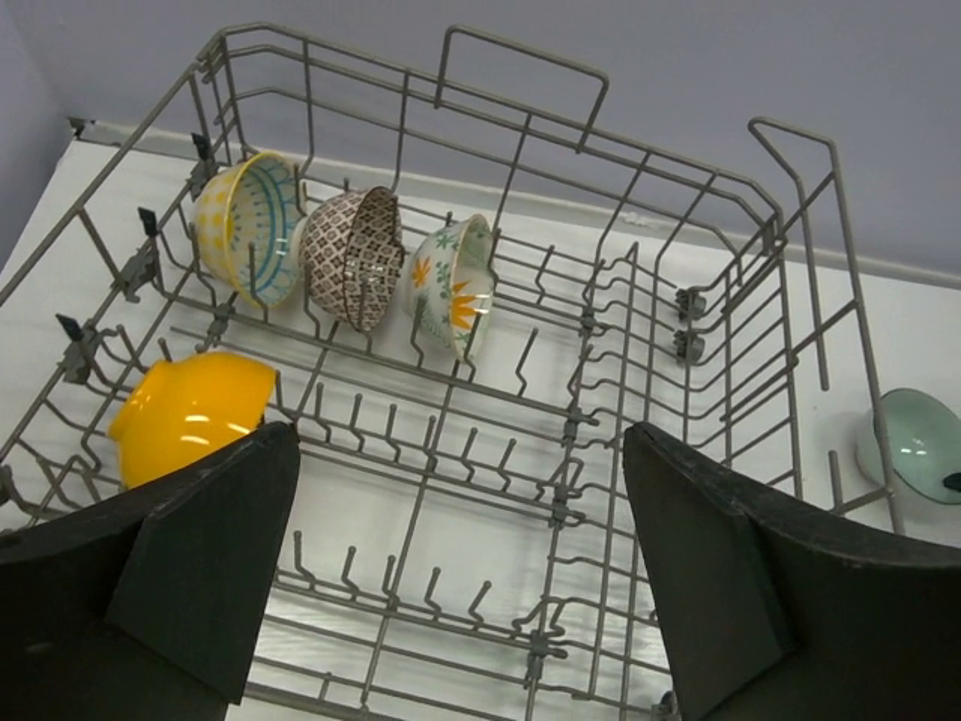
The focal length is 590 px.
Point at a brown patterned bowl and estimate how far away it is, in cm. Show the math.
Pixel: (352, 251)
Endpoints: (344, 194), (362, 331)
Apparent span = sqrt((362 - 344)^2 + (331 - 194)^2) = 138 px
Actual span: about 10.3 cm
Distance from the camera = focal length * actual span / apparent span = 590 * 10.3 / 138 = 44.0 cm
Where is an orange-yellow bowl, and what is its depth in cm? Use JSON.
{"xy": [191, 406], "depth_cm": 31.8}
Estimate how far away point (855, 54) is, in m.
0.49
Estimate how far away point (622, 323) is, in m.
0.58
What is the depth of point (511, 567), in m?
0.44
